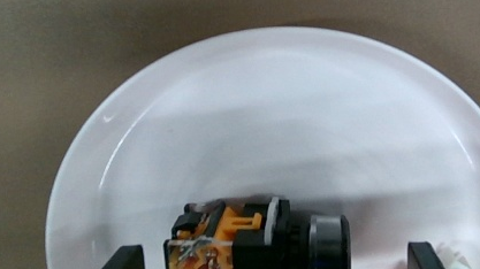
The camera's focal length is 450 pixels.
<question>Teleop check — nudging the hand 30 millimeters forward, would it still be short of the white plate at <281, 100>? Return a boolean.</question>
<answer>False</answer>
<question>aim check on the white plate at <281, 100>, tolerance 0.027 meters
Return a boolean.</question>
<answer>False</answer>
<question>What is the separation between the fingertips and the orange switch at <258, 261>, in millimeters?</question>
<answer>8</answer>
